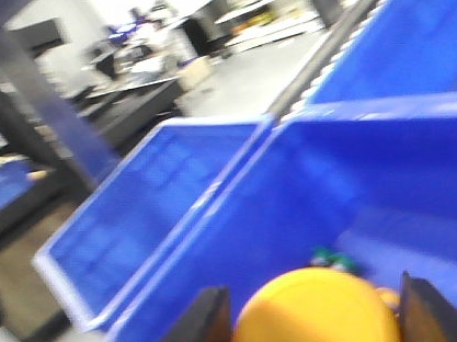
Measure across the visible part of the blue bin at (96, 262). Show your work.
True size ~ 33.1 cm
Edge pixels: (61, 303), (216, 118)
Size in the image = sqrt((216 - 61)**2 + (303 - 118)**2) = 241 px
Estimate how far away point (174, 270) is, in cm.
56.8
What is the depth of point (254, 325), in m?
0.113
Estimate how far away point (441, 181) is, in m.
0.529
